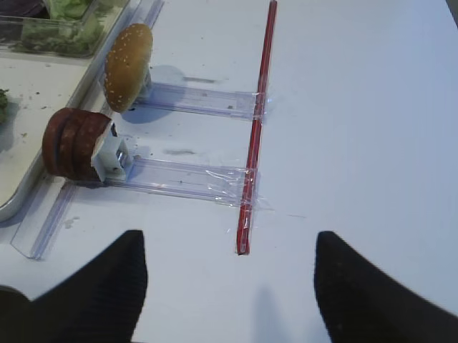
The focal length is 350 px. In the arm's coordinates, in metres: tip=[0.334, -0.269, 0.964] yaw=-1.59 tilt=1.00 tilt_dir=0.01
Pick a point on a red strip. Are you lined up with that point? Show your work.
Red strip: at (257, 121)
Spot straight below the gripper: (240, 339)
Error right in the picture ≈ 0.023 m
Error up in the picture ≈ 0.215 m
Picture right, in the arm's axes = (cos(yaw), sin(yaw)) = (cos(-1.59), sin(-1.59)) = (-0.019, -1.000)
Picture up, in the arm's axes = (-sin(yaw), cos(yaw)) = (1.000, -0.019)
Move = error right · picture right + error up · picture up = 0.023 · (-0.019, -1.000) + 0.215 · (1.000, -0.019) = (0.215, -0.027) m
New position = tip + move = (0.334, -0.269) + (0.215, -0.027) = (0.549, -0.296) m
Distance to move = √(0.215² + (-0.027)²) = 0.217 m
Lined up (within 0.02 m)? 0.217 ≥ 0.02, so no
